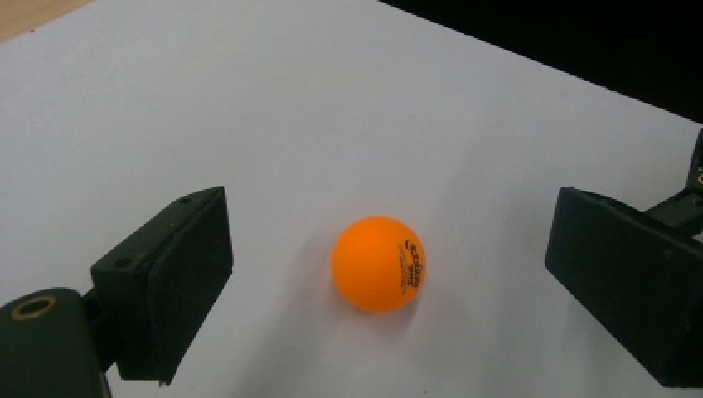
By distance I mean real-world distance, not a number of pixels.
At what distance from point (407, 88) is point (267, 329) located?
18.3 cm

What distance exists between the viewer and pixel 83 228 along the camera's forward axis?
0.165 meters

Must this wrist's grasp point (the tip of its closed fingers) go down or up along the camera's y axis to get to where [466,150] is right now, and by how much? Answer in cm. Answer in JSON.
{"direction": "up", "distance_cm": 3.7}

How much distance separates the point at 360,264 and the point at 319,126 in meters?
0.111

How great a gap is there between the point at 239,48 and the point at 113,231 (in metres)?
0.153

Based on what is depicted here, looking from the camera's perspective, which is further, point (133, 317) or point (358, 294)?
point (358, 294)

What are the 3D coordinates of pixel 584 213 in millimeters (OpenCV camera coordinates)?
(57, 4, 87)

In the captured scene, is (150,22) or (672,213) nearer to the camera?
(672,213)

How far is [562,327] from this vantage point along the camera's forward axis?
0.555ft

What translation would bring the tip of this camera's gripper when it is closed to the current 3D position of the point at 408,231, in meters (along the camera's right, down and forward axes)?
(0.013, 0.007, 0.034)

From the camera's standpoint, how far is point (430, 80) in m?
0.262

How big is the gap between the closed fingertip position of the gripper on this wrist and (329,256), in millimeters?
68

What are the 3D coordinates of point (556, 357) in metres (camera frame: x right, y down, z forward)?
(0.093, 0.072, 0.161)

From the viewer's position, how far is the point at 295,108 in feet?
0.745

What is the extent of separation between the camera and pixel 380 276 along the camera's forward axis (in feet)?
0.444

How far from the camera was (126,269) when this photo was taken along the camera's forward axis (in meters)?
0.062

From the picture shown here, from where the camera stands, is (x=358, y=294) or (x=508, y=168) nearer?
(x=358, y=294)

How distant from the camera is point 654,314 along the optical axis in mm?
70

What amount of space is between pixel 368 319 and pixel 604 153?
0.202 m

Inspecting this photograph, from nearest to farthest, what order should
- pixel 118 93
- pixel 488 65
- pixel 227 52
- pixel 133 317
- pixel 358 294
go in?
1. pixel 133 317
2. pixel 358 294
3. pixel 118 93
4. pixel 227 52
5. pixel 488 65

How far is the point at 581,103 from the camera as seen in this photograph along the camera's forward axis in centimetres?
26.9

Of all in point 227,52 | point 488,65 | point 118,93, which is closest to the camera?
point 118,93

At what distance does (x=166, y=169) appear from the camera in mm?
189

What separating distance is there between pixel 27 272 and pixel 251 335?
0.098 meters

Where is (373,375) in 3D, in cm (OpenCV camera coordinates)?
(1.0, 7.3, 14.6)

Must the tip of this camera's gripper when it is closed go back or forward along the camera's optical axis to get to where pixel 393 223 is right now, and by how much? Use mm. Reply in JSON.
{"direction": "forward", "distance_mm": 35}

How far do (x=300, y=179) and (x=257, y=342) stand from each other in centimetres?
8.6
